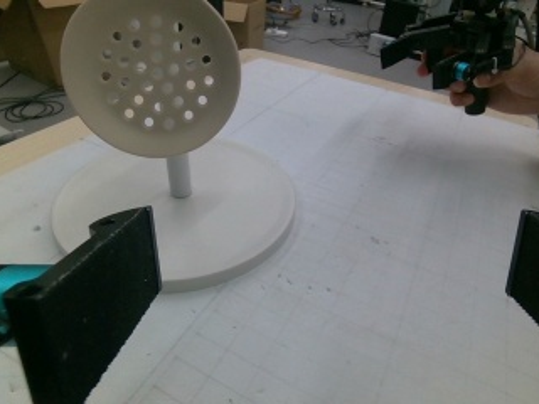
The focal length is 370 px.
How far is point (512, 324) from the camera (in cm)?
26.5
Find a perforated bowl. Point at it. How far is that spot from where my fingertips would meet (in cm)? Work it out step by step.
Where the fingertips would meet: at (329, 222), depth ≈ 11.2 cm
Perforated bowl: at (150, 56), depth ≈ 24.6 cm
Forward = object depth − fingertip depth = 24.6 − 11.2 = 13.4 cm
Right of the fingertips ≈ -10.8 cm
Down from the fingertips ≈ -10.5 cm
Straight-line distance = √(forward² + right² + down²) = √(13.4² + (-10.8)² + (-10.5)²) = 20.2 cm
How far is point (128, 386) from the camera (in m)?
0.203
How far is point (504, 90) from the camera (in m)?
0.417
